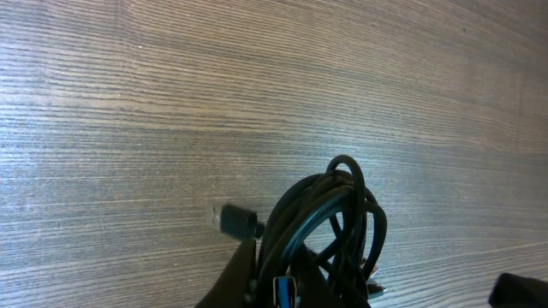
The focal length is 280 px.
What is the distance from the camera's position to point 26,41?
0.15 m

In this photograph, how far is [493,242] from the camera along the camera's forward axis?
328mm

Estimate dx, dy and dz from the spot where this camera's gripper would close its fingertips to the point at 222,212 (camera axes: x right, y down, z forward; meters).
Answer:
(-0.036, 0.007, 0.099)

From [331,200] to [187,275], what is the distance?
0.455 feet

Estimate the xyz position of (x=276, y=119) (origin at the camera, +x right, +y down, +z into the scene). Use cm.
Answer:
(0.2, -2.7, 21.0)

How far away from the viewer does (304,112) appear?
21.9cm

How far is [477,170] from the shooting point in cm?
31.2

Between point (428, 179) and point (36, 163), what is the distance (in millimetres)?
315

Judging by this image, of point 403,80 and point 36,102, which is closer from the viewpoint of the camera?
point 36,102

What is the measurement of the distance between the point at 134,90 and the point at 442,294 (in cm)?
34.8

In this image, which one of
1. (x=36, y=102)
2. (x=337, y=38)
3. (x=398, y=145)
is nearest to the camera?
(x=36, y=102)

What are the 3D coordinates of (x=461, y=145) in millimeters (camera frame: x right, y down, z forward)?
(202, -11, 299)

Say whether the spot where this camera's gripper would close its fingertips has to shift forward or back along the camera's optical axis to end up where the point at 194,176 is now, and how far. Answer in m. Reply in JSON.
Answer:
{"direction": "forward", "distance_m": 0.091}

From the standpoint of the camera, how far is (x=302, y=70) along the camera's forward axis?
21.8cm

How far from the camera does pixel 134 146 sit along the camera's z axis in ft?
0.56

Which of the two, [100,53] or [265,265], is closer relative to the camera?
[265,265]

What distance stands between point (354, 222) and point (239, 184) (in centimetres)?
11.2

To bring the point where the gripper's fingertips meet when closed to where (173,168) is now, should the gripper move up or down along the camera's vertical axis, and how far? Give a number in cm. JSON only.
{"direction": "up", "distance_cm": 2.5}

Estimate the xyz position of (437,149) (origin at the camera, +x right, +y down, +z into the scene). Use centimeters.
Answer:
(16.8, -0.6, 28.4)

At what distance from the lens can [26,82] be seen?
149 mm

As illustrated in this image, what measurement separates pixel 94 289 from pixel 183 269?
5.1 centimetres

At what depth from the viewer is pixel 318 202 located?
91 millimetres

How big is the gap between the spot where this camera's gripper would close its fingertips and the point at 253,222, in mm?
98

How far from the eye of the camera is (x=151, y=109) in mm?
174

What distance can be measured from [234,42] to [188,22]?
32 mm

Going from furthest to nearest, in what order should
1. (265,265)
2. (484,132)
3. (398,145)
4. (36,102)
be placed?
(484,132) > (398,145) > (36,102) > (265,265)

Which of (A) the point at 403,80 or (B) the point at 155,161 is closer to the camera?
(B) the point at 155,161
